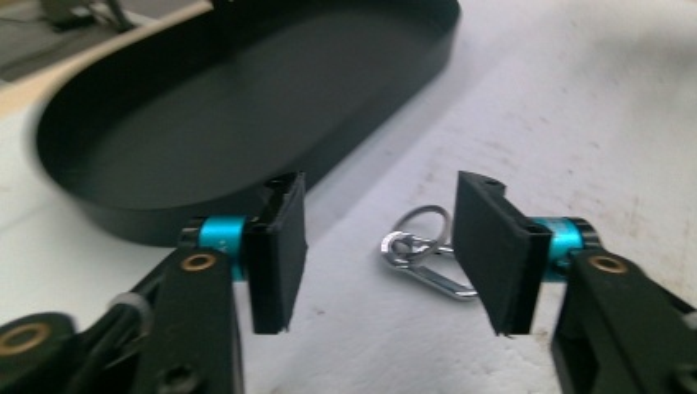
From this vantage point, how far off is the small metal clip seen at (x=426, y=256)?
16.3 centimetres
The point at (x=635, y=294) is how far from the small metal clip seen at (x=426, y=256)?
10.3 centimetres
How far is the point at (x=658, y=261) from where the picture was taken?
16.2 centimetres
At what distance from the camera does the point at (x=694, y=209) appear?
18.2 centimetres
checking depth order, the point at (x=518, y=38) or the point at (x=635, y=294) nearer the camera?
the point at (x=635, y=294)
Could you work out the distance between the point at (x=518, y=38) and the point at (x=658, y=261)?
22.2 centimetres
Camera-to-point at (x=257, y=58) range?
26.7 centimetres
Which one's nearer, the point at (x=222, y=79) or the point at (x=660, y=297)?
the point at (x=660, y=297)
